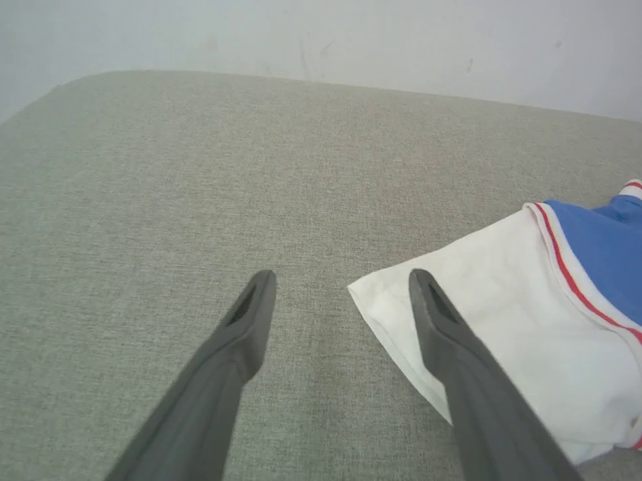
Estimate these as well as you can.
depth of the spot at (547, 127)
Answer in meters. It's about 0.322m away.
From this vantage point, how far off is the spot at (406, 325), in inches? The depth is 6.2in.
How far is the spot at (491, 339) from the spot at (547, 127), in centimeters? The distance is about 28.2cm.
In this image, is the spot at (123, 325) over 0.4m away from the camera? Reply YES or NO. NO
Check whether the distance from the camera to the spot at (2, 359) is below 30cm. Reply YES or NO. YES
